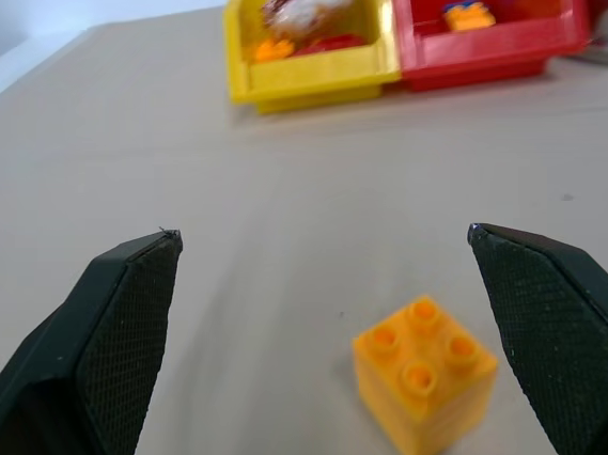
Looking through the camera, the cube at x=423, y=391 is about 12 centimetres away.
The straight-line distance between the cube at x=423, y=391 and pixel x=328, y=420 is 5 centimetres.
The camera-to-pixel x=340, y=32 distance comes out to 36 centimetres.
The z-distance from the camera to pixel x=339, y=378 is 16 centimetres.
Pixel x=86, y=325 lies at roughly 6 centimetres from the camera.
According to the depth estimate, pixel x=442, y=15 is 38 centimetres from the camera.
